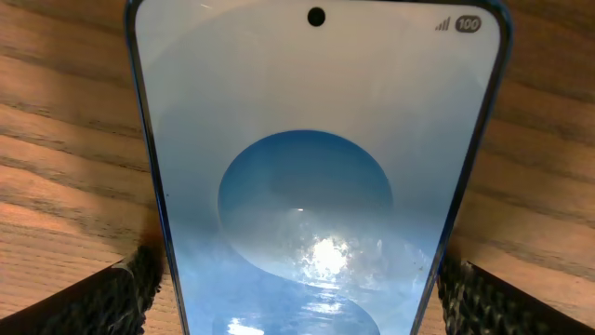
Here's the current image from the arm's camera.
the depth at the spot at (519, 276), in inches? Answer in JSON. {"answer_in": 3.8}
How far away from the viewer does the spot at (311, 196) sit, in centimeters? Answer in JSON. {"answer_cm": 7.4}
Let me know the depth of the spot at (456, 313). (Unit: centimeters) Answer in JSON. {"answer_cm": 7.0}
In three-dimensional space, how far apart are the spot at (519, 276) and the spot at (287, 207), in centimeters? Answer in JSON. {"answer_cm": 8.0}
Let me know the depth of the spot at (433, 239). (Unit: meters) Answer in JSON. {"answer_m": 0.078}
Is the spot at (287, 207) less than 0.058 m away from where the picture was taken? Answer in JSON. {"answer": false}
